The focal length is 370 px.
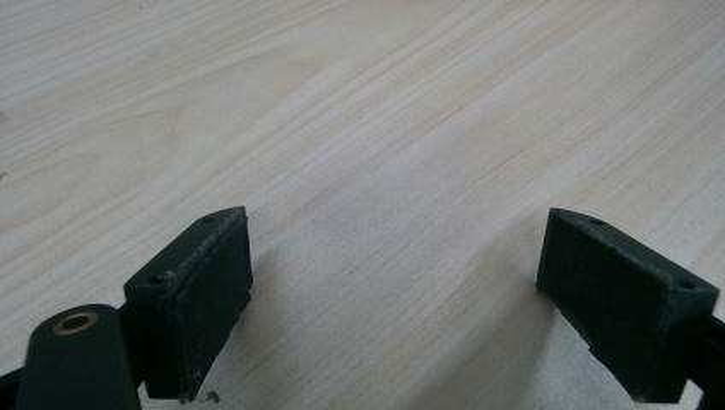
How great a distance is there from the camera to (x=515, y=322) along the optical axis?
9.9 cm

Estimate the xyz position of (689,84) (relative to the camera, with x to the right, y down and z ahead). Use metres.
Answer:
(0.127, -0.046, 0.142)

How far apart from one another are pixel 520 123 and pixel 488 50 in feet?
0.129

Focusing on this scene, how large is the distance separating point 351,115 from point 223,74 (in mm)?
54

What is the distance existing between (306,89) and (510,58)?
0.083m

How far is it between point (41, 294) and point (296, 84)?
103 mm

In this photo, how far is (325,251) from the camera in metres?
0.109

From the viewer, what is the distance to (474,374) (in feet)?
0.306

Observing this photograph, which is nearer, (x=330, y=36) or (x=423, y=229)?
(x=423, y=229)

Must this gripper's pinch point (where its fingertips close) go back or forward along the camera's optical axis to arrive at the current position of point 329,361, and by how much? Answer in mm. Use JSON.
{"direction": "back", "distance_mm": 18}

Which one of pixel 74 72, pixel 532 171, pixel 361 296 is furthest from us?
pixel 74 72

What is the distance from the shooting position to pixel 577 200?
117 millimetres

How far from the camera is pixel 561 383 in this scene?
0.303ft

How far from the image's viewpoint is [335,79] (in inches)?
5.60

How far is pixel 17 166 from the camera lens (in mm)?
123

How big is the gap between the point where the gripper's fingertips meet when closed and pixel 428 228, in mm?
10

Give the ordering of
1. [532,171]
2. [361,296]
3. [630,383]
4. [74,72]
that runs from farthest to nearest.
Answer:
[74,72] → [532,171] → [361,296] → [630,383]

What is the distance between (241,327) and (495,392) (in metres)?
0.067

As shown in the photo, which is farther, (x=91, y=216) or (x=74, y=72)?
(x=74, y=72)

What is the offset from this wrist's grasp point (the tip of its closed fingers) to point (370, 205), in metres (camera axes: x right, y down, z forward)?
(-0.008, -0.006, 0.004)

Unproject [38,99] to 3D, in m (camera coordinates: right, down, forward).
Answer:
(-0.120, -0.039, 0.137)

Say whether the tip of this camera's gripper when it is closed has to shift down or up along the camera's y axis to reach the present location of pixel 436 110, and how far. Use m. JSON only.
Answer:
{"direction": "up", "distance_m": 0.041}

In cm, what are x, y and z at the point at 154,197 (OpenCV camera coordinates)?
(-6.6, -0.2, 11.7)

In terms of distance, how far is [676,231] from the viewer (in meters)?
0.112

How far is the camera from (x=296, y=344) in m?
0.096

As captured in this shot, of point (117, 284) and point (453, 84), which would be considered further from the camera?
point (453, 84)

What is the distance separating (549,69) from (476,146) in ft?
0.170
